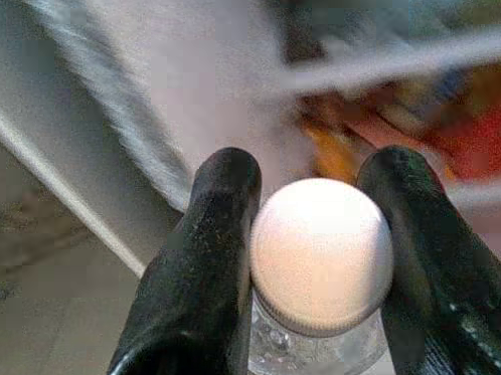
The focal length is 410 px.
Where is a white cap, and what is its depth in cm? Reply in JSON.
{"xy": [321, 238], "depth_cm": 7.5}
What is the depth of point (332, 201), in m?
0.08
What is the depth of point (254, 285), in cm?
7.4
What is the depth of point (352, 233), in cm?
7.6
